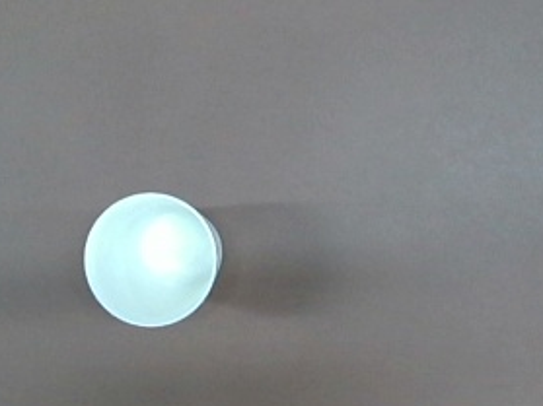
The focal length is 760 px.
point (154,249) camera distance: 20.3 in.
point (536,197) z-depth: 19.0 in.
point (215,61) ↔ point (240,395) distance: 8.9 in.
camera-to-point (236,61) distance: 20.2 in.
straight-line distance point (71,166) to point (236,61): 5.2 in.
est. distance point (154,249) to point (189,350): 2.9 in.
